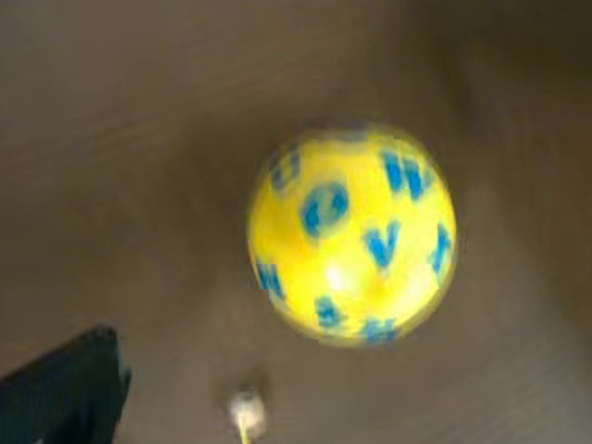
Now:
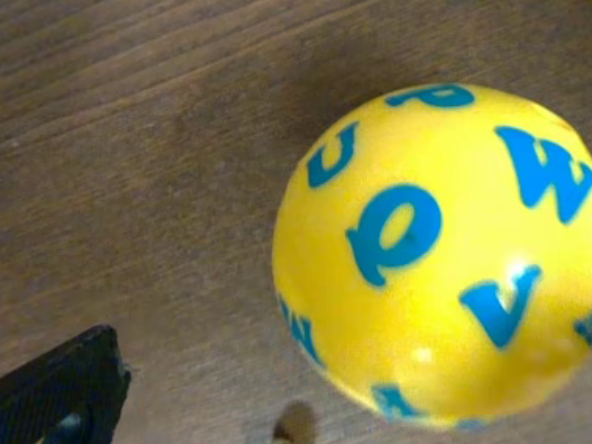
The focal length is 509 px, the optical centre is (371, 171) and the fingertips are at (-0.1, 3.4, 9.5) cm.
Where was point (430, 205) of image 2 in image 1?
[342, 192]
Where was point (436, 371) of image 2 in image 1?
[350, 283]
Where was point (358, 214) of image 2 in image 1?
[303, 200]
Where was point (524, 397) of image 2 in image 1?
[400, 299]
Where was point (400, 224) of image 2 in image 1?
[328, 203]
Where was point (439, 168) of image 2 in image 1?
[348, 172]
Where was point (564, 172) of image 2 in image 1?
[414, 175]
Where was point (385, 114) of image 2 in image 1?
[317, 147]
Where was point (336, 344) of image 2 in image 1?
[293, 277]
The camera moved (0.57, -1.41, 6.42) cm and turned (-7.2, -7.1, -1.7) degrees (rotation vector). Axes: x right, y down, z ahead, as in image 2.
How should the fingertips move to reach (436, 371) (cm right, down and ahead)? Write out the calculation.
Match in image 1: (350, 283)
Lens distortion: small
Without the rotation = (350, 283) rotated by (7.2, 7.1, 1.7) degrees = (411, 218)
Parallax in y = 218 - 371 = -153 px
Pixels from centre = 218 - 171 = 47 px
Depth = (focal length * move down - pixels from centre * move ahead) / parallax = (509 * (-1.41) - 47 * 6.42) / (-153) = (-717.69 - 301.74) / (-153) = -1019.43 / (-153) = 6.7 cm
Right of the camera = (x - centre x) * depth / focal length = (436 - 371) * 6.7 / 509 = 0.9 cm
Down from the camera = (y - centre y) * depth / focal length = (371 - 171) * 6.7 / 509 = 2.6 cm
From the fingertips = (right, down, depth) - fingertips = (0.9, 2.6, 6.7) - (-0.1, 3.4, 9.5) = (1.0, -0.8, -2.8) cm
Between the fingers? no
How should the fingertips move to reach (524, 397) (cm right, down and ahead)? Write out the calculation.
Match in image 1: (400, 299)
Lens distortion: small
Without the rotation = (400, 299) rotated by (7.2, 7.1, 1.7) degrees = (460, 236)
Parallax in y = 236 - 397 = -161 px
Pixels from centre = 236 - 171 = 65 px
Depth = (focal length * move down - pixels from centre * move ahead) / parallax = (509 * (-1.41) - 65 * 6.42) / (-161) = (-717.69 - 417.3) / (-161) = -1134.99 / (-161) = 7.0 cm
Right of the camera = (x - centre x) * depth / focal length = (524 - 371) * 7.0 / 509 = 2.1 cm
Down from the camera = (y - centre y) * depth / focal length = (397 - 171) * 7.0 / 509 = 3.1 cm
From the fingertips = (right, down, depth) - fingertips = (2.1, 3.1, 7.0) - (-0.1, 3.4, 9.5) = (2.2, -0.3, -2.5) cm
Between the fingers? maybe
